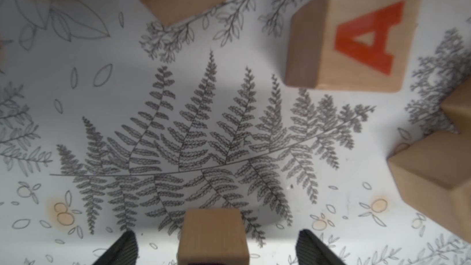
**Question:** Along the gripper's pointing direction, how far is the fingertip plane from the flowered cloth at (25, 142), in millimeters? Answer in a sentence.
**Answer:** The forward offset of the flowered cloth at (25, 142) from the gripper's fingertips along the tool axis is 21 mm.

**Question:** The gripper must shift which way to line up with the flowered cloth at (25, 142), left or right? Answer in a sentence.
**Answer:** Relative to my fingers, the flowered cloth at (25, 142) is on my left.

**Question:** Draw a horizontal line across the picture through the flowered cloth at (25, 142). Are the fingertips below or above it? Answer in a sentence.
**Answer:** In the picture, the fingertips are below the flowered cloth at (25, 142).

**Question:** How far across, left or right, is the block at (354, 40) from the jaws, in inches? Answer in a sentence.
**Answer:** The TCP must translate sideways to align with the block at (354, 40), by 1.7 in to the right.

